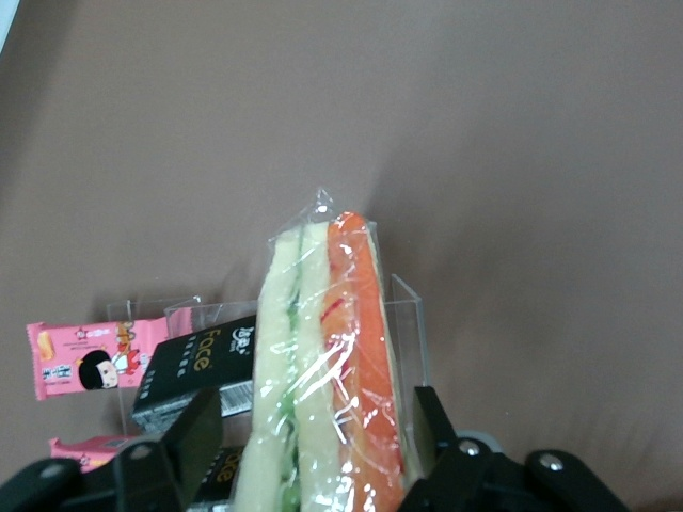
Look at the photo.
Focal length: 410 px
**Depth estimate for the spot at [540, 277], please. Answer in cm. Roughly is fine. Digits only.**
34

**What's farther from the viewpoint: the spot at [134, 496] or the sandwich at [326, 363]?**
sandwich at [326, 363]

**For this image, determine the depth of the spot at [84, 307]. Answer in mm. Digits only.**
367

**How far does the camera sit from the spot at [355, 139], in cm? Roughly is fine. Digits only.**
34

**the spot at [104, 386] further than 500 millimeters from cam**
no

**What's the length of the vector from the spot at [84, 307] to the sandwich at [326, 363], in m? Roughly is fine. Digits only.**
0.32

